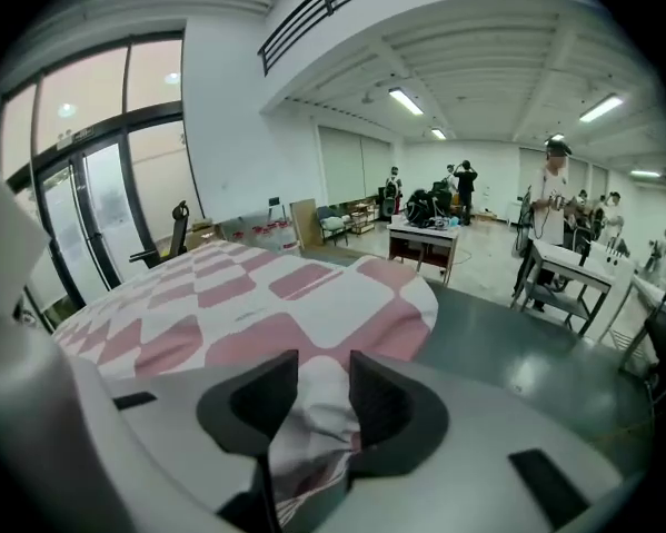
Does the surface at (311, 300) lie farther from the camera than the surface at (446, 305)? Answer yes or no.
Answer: No
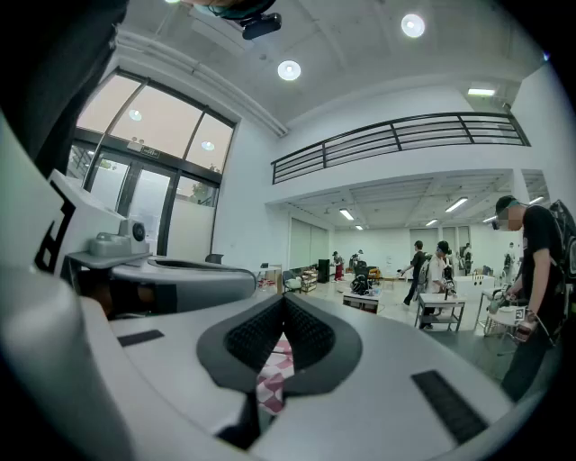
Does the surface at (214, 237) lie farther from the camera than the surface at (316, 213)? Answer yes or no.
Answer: No
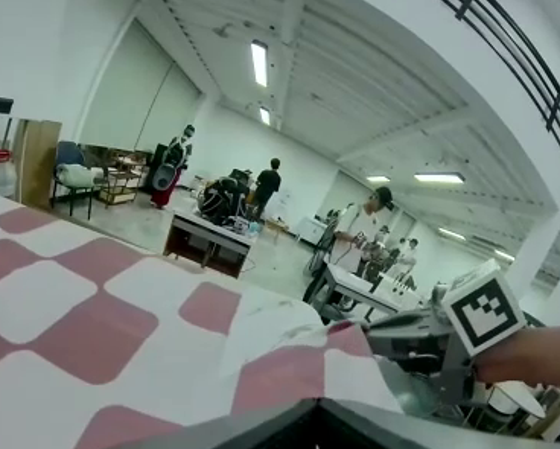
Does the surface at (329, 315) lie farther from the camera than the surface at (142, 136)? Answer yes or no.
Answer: No
